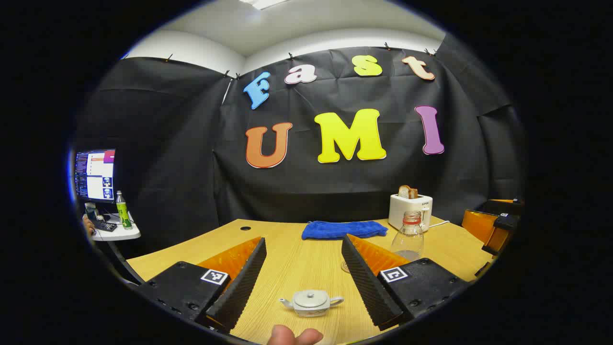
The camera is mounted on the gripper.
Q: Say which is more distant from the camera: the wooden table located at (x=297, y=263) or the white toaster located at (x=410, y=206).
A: The white toaster
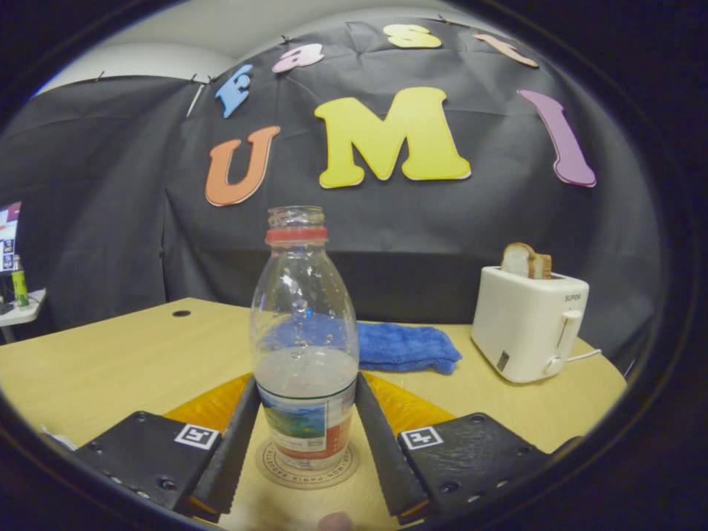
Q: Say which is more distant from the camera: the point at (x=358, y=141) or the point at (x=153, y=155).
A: The point at (x=153, y=155)
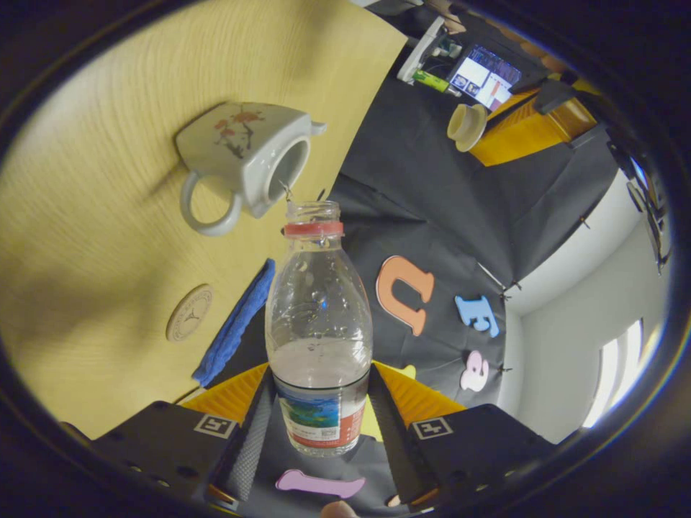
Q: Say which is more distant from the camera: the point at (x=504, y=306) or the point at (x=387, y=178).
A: The point at (x=504, y=306)
